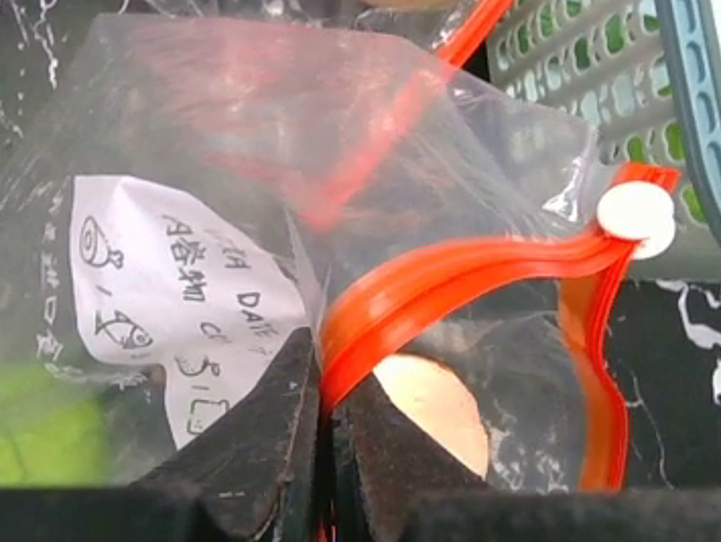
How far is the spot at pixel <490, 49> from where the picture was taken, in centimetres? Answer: 39.2 centimetres
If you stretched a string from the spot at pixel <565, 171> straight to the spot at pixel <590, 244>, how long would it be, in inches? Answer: 0.9 inches
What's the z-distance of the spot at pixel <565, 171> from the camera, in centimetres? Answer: 18.6 centimetres
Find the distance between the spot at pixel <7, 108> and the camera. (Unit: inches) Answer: 12.9 inches
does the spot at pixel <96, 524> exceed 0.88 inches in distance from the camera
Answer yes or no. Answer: Yes
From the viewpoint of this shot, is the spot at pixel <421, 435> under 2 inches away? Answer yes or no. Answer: No
